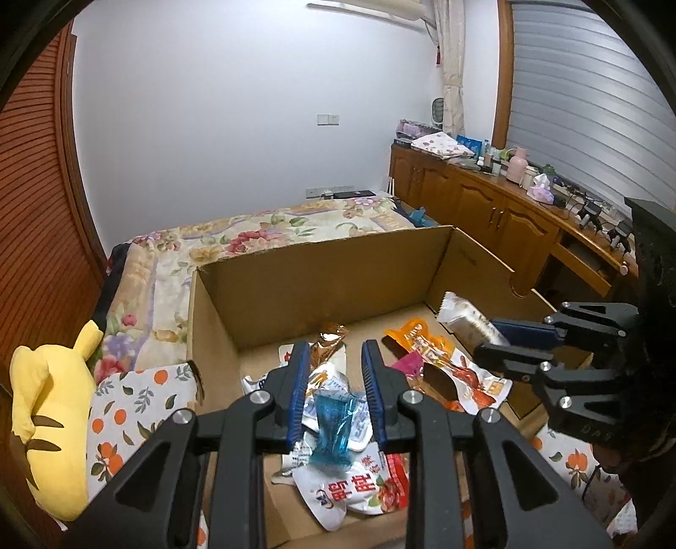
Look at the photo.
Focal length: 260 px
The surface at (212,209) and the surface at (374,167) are 1.38 m apart.
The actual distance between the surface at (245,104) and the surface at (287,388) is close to 1.89 m.
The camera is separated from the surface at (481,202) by 1.32 m.
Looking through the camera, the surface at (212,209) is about 1.76 m away.
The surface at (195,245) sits 0.98 m from the camera.
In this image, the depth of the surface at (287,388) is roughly 0.09 m.
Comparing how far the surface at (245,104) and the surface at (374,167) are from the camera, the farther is the surface at (374,167).
